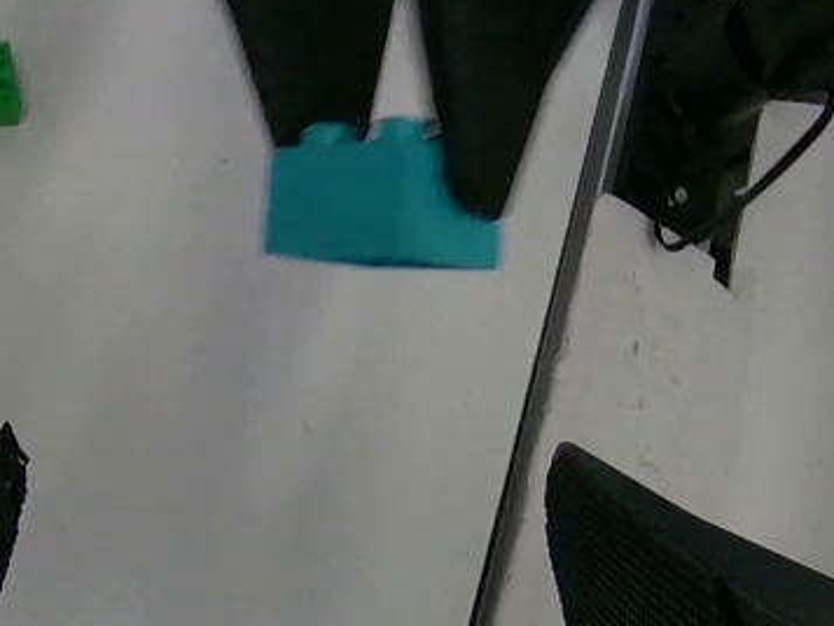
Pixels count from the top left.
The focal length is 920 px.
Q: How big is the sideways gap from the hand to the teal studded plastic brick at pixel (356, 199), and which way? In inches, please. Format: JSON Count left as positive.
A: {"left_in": -0.5}
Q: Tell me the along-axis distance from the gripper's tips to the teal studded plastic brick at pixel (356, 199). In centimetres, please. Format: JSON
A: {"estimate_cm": 3.4}
